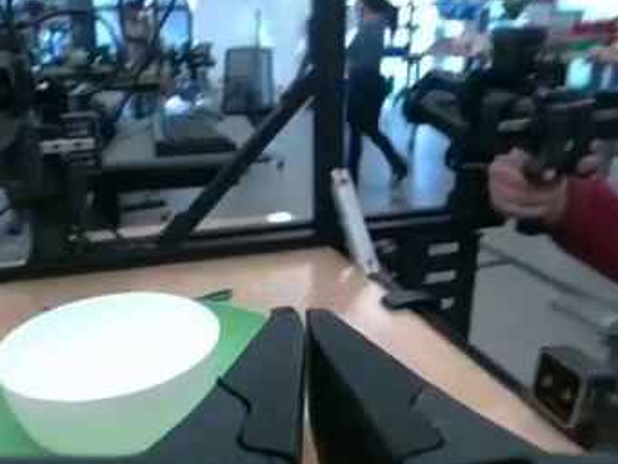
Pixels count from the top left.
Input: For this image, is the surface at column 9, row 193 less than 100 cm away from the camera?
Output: yep
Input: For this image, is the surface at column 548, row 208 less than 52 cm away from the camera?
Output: nope
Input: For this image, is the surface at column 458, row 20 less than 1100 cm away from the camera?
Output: yep
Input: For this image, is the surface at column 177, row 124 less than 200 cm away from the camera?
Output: yep
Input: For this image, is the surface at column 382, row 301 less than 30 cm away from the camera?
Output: nope
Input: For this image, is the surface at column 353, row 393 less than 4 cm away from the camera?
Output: nope
